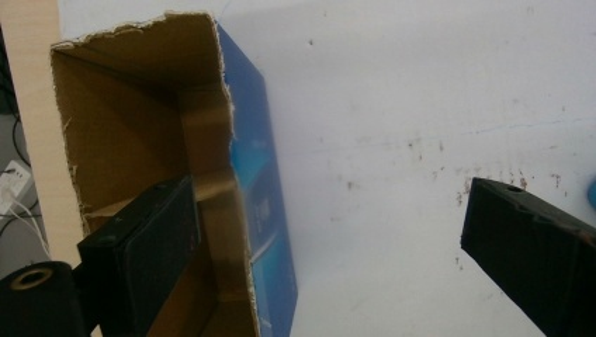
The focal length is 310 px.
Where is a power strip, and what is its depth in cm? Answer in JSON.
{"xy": [17, 177], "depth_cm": 107.8}
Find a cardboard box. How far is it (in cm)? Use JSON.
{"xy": [162, 98], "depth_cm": 29.6}
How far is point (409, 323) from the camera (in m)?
0.34
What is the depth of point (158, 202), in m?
0.08
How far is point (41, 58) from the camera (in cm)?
35.9
